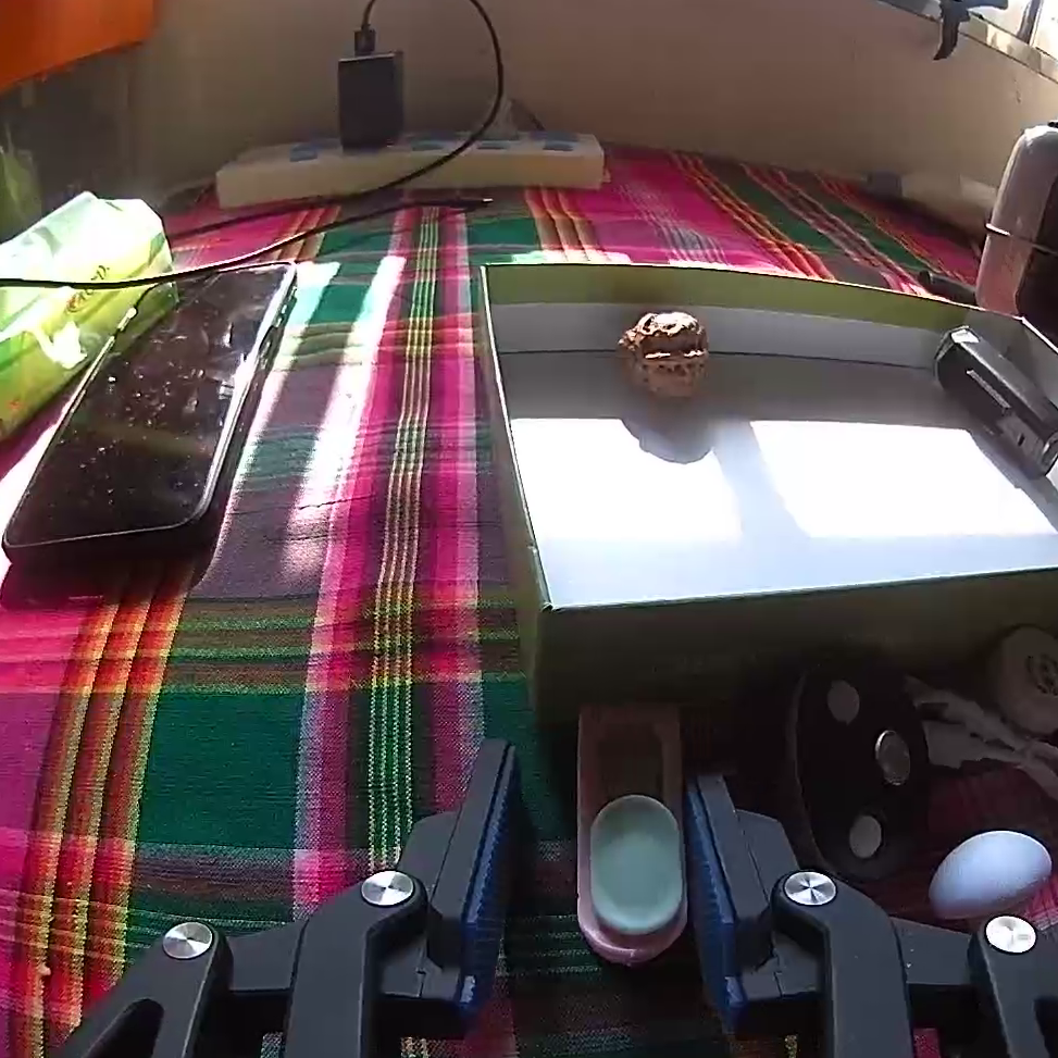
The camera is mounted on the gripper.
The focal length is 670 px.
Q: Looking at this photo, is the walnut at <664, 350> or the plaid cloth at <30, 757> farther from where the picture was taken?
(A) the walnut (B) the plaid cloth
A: A
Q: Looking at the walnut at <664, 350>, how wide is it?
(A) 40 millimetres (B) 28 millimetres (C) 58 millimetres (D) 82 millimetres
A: B
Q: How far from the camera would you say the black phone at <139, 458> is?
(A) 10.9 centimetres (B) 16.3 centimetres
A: B
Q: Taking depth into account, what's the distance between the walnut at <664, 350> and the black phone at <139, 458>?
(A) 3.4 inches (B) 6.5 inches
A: B
